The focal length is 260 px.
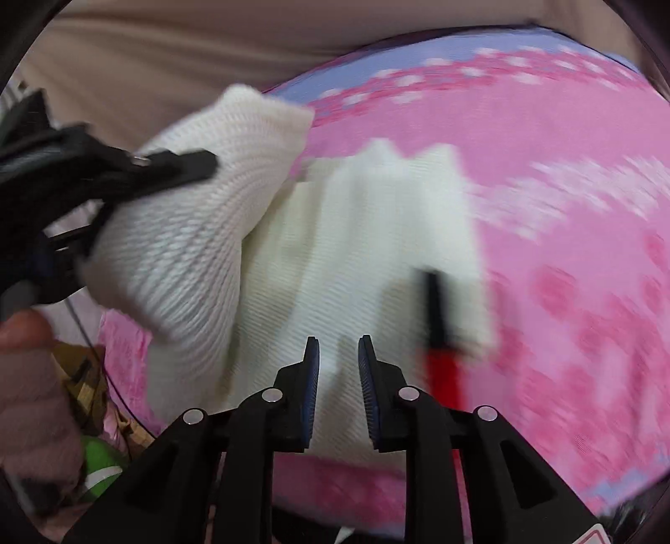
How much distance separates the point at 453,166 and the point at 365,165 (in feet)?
0.300

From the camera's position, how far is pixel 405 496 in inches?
4.93

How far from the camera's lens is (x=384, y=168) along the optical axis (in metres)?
0.242

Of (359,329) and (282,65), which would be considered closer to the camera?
(359,329)

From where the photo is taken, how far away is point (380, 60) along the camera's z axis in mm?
360

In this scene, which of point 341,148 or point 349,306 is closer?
point 349,306

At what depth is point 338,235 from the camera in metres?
0.224

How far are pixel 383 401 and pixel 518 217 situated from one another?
0.179m

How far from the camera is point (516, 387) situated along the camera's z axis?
0.417ft

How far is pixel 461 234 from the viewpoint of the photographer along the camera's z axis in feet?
0.602

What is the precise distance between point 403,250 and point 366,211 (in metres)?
0.052

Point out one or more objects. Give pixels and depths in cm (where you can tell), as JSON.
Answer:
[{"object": "pink sleeve", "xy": [34, 377]}, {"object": "sweater", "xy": [201, 201], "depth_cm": 11.5}]

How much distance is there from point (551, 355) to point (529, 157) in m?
0.176

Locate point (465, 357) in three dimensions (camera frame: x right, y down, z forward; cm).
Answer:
(8.5, 5.1, 15.1)

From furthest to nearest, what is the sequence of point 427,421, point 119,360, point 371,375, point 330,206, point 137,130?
point 137,130 → point 119,360 → point 330,206 → point 371,375 → point 427,421

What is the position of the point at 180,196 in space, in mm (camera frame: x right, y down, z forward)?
(-77, -42, 106)

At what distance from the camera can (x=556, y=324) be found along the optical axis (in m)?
0.126

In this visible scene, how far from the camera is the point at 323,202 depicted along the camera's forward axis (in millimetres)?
247
